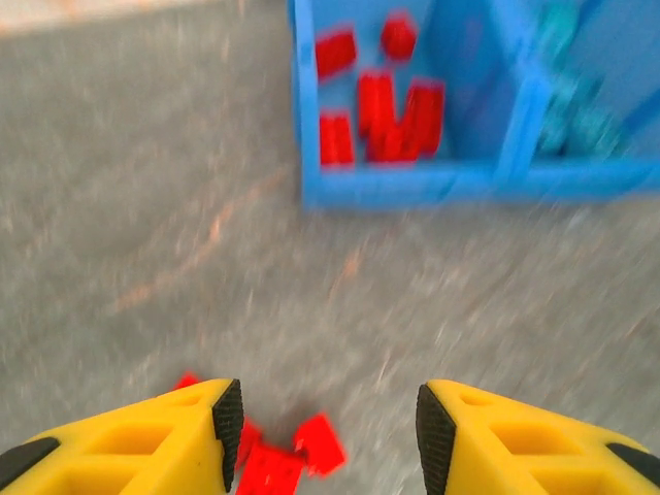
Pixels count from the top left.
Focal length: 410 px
1. Estimate how far from the lens point <137, 424> is. In inches, please. No need to be exact.
3 inches
2. Work out whether point <467, 193> or point <79, 70> is the more distant one.
point <79, 70>
3. whats closer to the camera point <505, 243> or point <31, 421>
point <31, 421>
4. Judging from the image, how far is point <79, 70> from point <31, 421>, in inches? No need to be exact.
12 inches
5. Camera distance of point <159, 77>, in inches? No need to be exact.
15 inches
6. What's the z-distance of point <72, 376> from the camera, in inches? No need to be exact.
11 inches
7. How much is the distance from point <467, 193> to point <159, 77>, in inches? No need to be exact.
12 inches
8. Using depth, how far is point <72, 376> from point <505, 243>, in inches? No need to be exact.
14 inches
